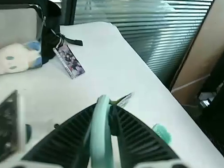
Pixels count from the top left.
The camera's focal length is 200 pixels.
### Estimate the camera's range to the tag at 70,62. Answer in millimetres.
559 millimetres

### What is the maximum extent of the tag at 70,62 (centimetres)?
9.9 centimetres

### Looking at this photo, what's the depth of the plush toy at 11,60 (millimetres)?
474 millimetres

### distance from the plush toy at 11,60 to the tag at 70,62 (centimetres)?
14.9 centimetres

